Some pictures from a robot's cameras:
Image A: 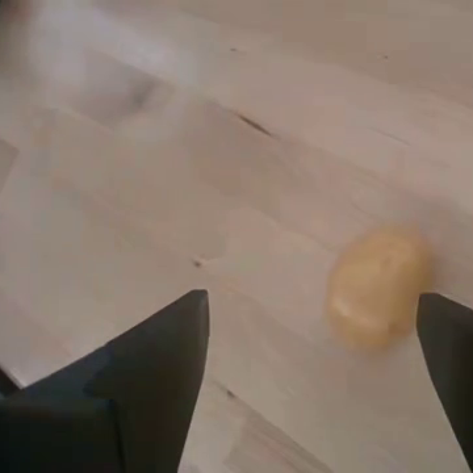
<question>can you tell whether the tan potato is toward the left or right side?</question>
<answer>right</answer>
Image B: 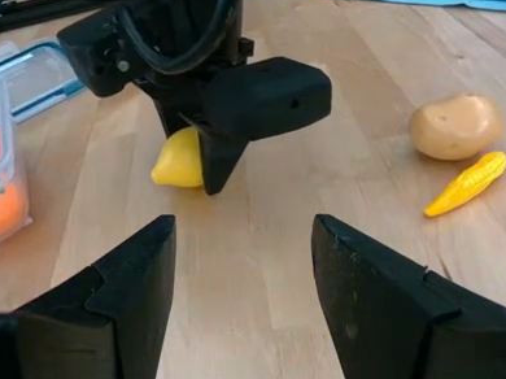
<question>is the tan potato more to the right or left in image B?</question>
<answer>right</answer>
